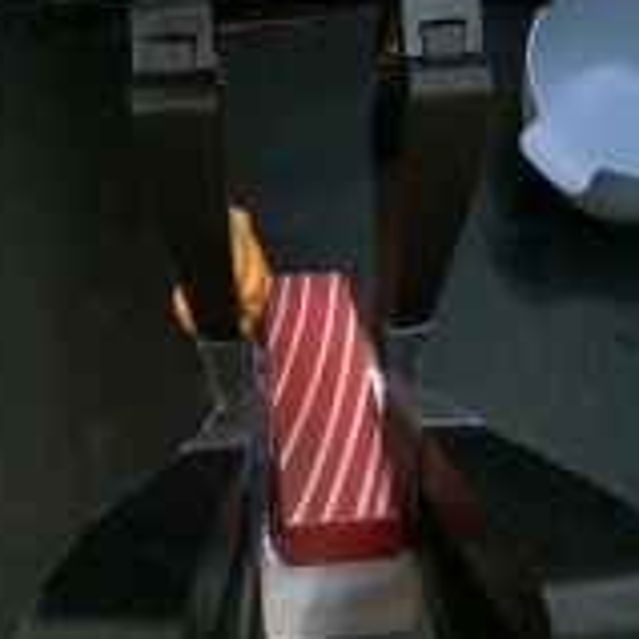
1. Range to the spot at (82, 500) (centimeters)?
Around 33.8 centimeters.
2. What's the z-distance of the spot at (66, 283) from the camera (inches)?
15.8 inches.
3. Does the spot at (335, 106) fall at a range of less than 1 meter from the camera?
Yes
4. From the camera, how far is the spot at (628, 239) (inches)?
I'd say 14.5 inches.
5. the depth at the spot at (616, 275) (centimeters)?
Roughly 36.0 centimeters from the viewpoint.
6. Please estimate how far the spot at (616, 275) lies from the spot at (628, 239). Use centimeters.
Close to 2.2 centimeters.
